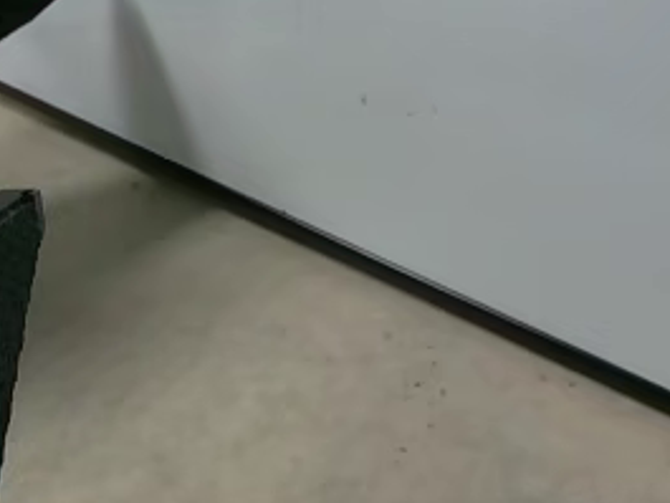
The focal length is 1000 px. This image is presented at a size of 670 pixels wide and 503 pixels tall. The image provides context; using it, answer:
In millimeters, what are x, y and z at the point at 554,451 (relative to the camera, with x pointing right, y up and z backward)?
(41, -37, -198)

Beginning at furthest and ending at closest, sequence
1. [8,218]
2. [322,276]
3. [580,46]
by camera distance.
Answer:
[322,276] > [580,46] > [8,218]

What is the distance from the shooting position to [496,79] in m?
0.189

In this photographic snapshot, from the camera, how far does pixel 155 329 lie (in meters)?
0.224

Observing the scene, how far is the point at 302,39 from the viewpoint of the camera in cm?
21.4

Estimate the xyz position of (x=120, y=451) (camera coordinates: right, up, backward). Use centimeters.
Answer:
(-4.2, -3.9, -20.1)

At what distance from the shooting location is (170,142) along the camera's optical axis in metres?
0.256

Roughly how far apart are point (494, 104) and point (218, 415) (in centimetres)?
8.3

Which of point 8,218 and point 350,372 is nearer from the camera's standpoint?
point 8,218

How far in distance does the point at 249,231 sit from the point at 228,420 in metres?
0.057

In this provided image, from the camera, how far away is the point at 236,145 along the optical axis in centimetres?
24.1

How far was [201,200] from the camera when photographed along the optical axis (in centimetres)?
25.9

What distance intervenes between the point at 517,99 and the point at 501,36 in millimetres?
12

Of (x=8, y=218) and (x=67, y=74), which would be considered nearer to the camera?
(x=8, y=218)

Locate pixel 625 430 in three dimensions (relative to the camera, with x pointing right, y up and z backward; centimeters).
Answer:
(5.5, -3.4, -20.0)

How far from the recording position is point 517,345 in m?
0.217

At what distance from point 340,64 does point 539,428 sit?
8.3 cm

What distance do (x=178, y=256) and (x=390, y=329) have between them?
56mm

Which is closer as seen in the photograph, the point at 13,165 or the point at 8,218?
the point at 8,218

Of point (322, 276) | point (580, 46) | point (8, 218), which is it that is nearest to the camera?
point (8, 218)

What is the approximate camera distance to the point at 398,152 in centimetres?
21.3

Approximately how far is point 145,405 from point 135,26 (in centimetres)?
9.6

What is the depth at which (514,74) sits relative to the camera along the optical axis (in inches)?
7.30
